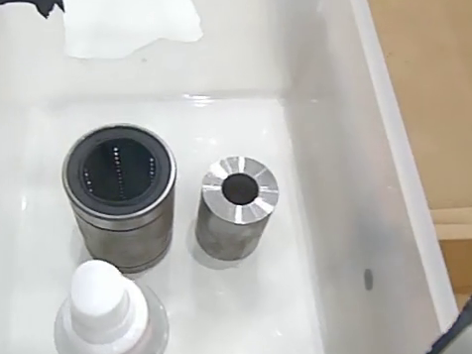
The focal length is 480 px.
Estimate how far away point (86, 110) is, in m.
0.312
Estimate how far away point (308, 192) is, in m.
0.287
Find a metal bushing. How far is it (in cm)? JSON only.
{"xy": [121, 173], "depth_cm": 24.8}
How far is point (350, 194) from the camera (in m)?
0.232
